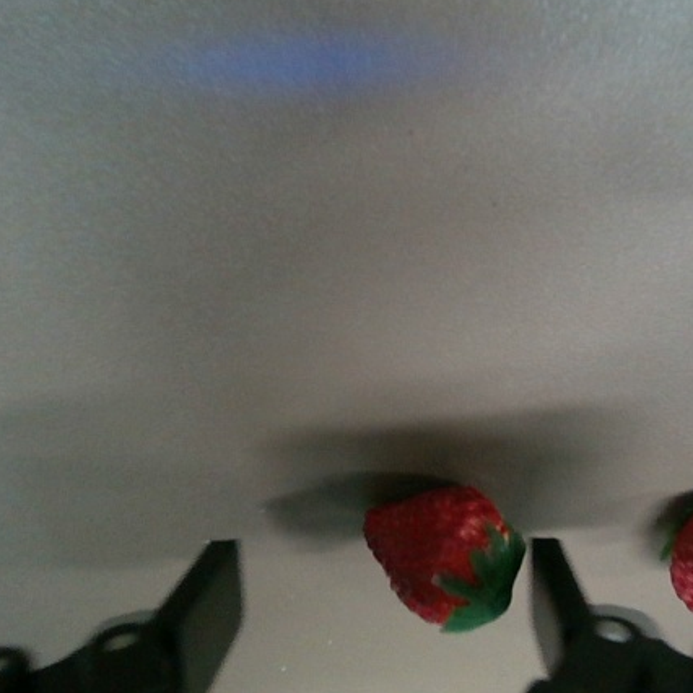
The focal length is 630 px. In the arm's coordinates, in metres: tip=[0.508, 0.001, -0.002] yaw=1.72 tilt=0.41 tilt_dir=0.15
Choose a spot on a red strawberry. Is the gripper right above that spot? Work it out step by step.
Red strawberry: at (449, 557)
Spot straight below the gripper: (386, 542)
Offset right in the picture ~ 0.016 m
Offset up in the picture ~ 0.020 m, after correcting for the viewing angle (in raw pixels, the point is below the landing spot)
Picture right, in the arm's axes = (cos(yaw), sin(yaw)) = (cos(1.72), sin(1.72)) = (-0.149, 0.989)
Picture up, in the arm's axes = (-sin(yaw), cos(yaw)) = (-0.989, -0.149)
Move = offset right * picture right + offset up * picture up = 0.016 * (-0.149, 0.989) + 0.020 * (-0.989, -0.149) = (-0.022, 0.013) m
New position = tip + move = (0.508, 0.001) + (-0.022, 0.013) = (0.486, 0.014) m
Distance to move = sqrt((-0.022)**2 + 0.013**2) = 0.026 m
Lined up (within 0.02 m)? 0.026 >= 0.02, so no
